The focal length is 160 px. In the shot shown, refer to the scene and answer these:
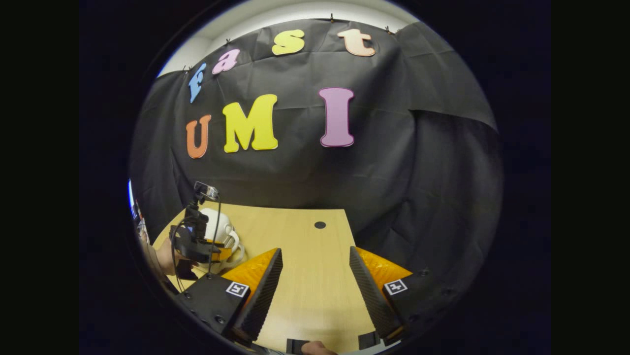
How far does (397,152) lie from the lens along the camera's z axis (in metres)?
0.778

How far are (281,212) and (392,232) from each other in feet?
2.707

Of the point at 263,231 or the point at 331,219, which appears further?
the point at 331,219

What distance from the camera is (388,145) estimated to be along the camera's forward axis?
2.554 ft

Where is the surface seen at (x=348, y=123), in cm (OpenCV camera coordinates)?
(15.6, -32.4, 70.6)

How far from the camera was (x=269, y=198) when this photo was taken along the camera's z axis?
86.6 centimetres

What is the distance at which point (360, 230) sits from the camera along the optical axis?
38.16 inches

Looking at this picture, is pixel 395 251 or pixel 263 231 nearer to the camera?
pixel 263 231

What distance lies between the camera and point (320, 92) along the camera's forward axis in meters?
0.648

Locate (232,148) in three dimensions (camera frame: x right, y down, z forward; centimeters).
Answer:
(-46.9, -20.4, 75.6)

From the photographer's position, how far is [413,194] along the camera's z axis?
0.876m

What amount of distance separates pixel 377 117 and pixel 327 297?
3.016 ft

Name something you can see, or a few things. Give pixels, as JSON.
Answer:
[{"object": "suitcase", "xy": [219, 229]}]

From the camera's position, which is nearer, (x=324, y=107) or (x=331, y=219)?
(x=324, y=107)

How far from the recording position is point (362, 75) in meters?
0.610

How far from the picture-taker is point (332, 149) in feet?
2.490

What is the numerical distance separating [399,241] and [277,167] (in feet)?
3.394

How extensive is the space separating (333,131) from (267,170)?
404 mm
